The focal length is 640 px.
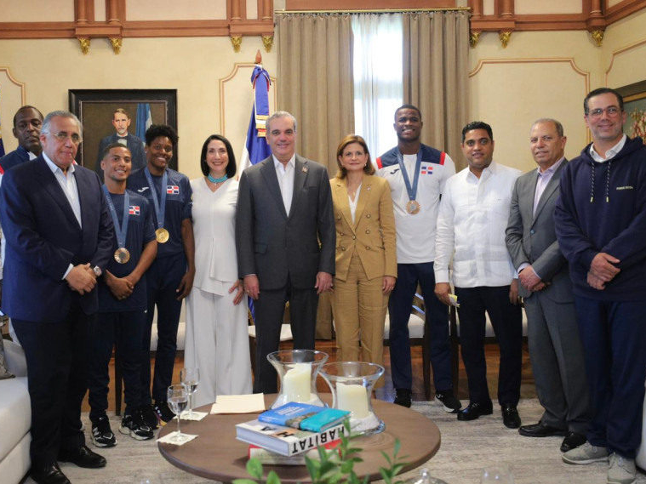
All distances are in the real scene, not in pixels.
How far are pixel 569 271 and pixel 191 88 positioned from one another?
4.07 m

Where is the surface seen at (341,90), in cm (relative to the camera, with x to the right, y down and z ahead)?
(18, -142, 600)

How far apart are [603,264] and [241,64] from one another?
4.12 metres

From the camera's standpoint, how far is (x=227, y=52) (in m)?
5.96

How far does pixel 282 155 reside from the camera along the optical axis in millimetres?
3529

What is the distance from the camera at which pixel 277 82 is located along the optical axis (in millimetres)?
5945

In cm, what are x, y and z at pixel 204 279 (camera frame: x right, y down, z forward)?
(-67, 21, 362)

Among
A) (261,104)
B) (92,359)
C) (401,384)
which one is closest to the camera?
(92,359)

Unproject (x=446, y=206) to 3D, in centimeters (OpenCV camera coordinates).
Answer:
(73, -21, 378)

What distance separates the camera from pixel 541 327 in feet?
11.2

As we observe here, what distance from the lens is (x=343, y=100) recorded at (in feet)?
19.7

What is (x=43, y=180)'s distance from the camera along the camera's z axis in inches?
108

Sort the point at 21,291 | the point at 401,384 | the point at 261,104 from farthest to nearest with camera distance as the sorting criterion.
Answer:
the point at 261,104 → the point at 401,384 → the point at 21,291

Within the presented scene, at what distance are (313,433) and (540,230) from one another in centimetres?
200

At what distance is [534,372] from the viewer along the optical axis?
349 centimetres

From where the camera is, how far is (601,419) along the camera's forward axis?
298 centimetres

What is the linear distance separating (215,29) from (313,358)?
176 inches

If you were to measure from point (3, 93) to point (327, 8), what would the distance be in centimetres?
308

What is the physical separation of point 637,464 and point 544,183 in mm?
1424

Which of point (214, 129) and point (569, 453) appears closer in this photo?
point (569, 453)

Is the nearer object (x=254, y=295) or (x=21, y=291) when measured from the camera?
(x=21, y=291)

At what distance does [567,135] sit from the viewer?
608cm
